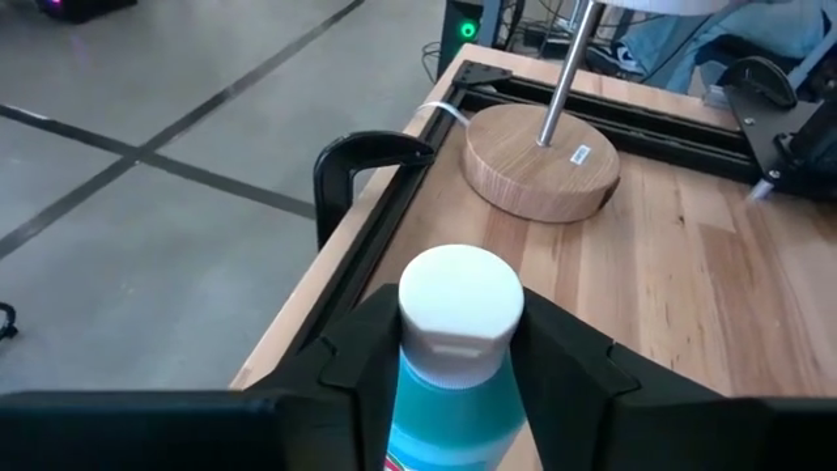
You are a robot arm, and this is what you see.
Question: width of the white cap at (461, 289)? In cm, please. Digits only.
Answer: 2.5

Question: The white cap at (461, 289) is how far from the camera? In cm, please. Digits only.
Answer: 9.4

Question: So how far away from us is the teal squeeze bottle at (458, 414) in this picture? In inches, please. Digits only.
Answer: 3.9

